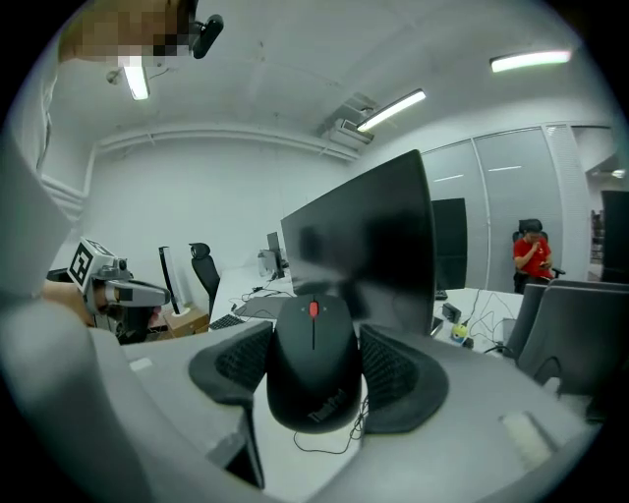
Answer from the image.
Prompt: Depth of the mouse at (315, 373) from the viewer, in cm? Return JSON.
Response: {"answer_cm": 6.9}

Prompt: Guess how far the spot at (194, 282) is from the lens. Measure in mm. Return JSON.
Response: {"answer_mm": 1783}

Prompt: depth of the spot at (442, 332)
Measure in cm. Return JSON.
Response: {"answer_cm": 35.5}

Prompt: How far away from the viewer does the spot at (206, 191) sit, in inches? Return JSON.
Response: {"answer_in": 73.5}

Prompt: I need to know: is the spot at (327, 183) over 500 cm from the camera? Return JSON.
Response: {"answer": false}

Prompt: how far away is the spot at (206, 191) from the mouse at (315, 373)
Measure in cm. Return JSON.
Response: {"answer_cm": 262.9}

